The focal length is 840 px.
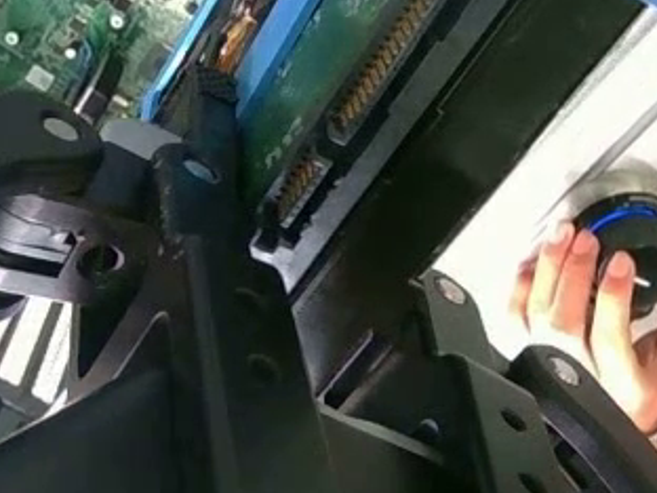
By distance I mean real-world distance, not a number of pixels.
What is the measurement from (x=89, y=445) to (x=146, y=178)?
52mm

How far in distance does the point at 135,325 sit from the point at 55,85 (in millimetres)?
370

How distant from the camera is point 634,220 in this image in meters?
0.480

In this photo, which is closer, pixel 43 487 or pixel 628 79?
pixel 43 487

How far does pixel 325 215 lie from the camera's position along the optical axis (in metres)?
0.123

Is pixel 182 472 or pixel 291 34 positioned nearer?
pixel 182 472

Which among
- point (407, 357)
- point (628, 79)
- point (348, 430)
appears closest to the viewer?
point (348, 430)

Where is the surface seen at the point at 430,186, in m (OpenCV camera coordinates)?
(0.014, -0.009, 0.120)

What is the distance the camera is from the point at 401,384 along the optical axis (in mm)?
116

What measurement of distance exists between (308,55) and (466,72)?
29 mm

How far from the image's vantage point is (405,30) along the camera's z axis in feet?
0.361

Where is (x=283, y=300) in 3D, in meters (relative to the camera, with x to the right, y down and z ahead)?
(-0.005, 0.006, 0.094)

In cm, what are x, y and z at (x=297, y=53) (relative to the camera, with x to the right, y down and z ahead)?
(-0.5, -3.1, 13.4)

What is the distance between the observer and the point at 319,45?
0.128m

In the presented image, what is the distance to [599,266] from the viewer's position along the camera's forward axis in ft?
1.581

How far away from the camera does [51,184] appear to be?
0.326 feet

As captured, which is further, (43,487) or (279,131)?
(279,131)

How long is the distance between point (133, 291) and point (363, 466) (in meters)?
0.039

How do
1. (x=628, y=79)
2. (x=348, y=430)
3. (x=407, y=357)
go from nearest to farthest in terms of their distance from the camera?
(x=348, y=430) → (x=407, y=357) → (x=628, y=79)

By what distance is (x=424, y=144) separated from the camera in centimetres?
11.7

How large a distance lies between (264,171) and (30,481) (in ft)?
0.227

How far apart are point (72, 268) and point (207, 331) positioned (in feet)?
0.101

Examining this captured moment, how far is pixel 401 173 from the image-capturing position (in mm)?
119
